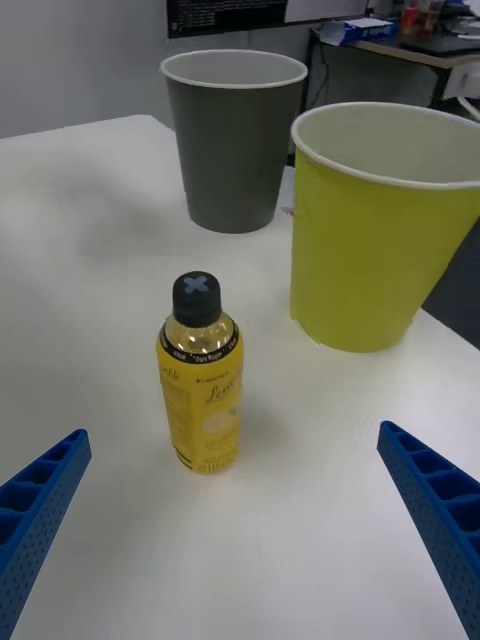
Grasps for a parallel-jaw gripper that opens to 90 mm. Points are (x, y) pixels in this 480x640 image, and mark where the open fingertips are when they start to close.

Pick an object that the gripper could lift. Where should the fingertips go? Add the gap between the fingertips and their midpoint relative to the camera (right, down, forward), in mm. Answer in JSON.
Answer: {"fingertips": [[145, 336], [253, 330]], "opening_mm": 70, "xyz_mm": [-23, 7, 257]}

